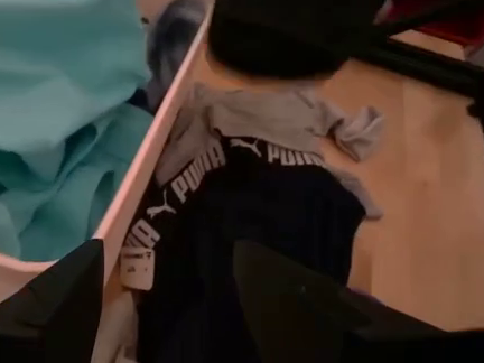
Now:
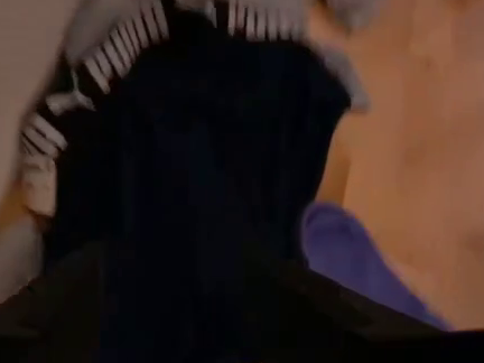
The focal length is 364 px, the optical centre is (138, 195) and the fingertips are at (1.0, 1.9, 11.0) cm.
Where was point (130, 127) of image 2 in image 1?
[203, 228]
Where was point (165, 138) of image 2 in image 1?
[228, 236]
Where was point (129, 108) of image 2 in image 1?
[201, 213]
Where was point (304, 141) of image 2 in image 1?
[332, 241]
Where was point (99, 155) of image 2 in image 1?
[183, 247]
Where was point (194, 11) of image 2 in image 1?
[243, 147]
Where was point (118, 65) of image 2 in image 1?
[192, 185]
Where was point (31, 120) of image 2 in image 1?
[137, 222]
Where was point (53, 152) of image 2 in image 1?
[152, 245]
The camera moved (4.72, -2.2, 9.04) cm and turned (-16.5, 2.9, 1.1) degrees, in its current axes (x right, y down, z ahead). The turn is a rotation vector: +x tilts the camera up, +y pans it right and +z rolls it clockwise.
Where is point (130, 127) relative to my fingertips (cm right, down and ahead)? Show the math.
Match in image 1: (203, 228)
Lens distortion: small
Corrected for the turn = (203, 228) rotated by (16.5, -2.9, -1.1) degrees = (185, 121)
Parallax in x = 185 - 130 = 55 px
Pixels from centre = 185 - 138 = 47 px
Depth = (focal length * move right - pixels from centre * move ahead) / parallax = (364 * 4.72 - 47 * 9.04) / 55 = (1718.08 - 424.88) / 55 = 1293.2 / 55 = 23.5 cm
Right of the camera = (x - centre x) * depth / focal length = (130 - 138) * 23.5 / 364 = -0.5 cm
Down from the camera = (y - centre y) * depth / focal length = (127 - 195) * 23.5 / 364 = -4.4 cm
From the fingertips = (right, down, depth) - fingertips = (-0.5, -4.4, 23.5) - (1.0, 1.9, 11.0) = (-1.5, -6.3, 12.5) cm
Would closing now pinch that exact spot? no
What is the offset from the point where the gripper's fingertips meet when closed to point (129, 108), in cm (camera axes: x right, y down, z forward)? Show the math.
Match in image 1: (201, 213)
Lens distortion: small
Corrected for the turn = (201, 213) rotated by (16.5, -2.9, -1.1) degrees = (183, 106)
Parallax in x = 183 - 129 = 54 px
Pixels from centre = 183 - 138 = 45 px
Depth = (focal length * move right - pixels from centre * move ahead) / parallax = (364 * 4.72 - 45 * 9.04) / 54 = (1718.08 - 406.8) / 54 = 1311.28 / 54 = 24.3 cm
Right of the camera = (x - centre x) * depth / focal length = (129 - 138) * 24.3 / 364 = -0.6 cm
Down from the camera = (y - centre y) * depth / focal length = (108 - 195) * 24.3 / 364 = -5.8 cm
From the fingertips = (right, down, depth) - fingertips = (-0.6, -5.8, 24.3) - (1.0, 1.9, 11.0) = (-1.6, -7.7, 13.3) cm
Would closing now pinch that exact spot? no
